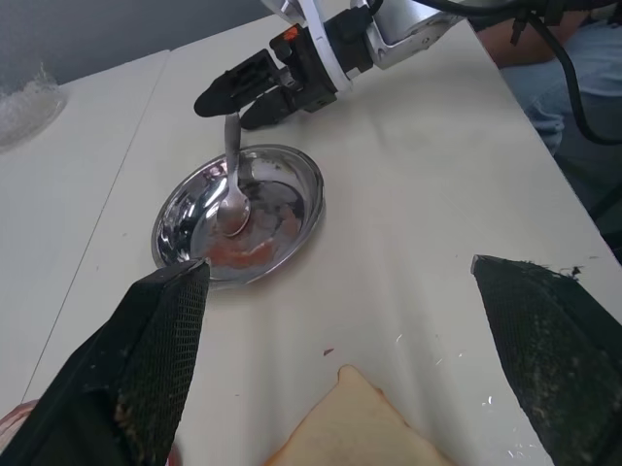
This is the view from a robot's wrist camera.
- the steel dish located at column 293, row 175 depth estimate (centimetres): 30.8
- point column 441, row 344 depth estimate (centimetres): 21.3
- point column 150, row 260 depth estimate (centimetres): 32.6
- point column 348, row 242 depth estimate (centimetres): 27.3
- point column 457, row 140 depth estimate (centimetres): 30.2
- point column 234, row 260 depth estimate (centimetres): 29.3
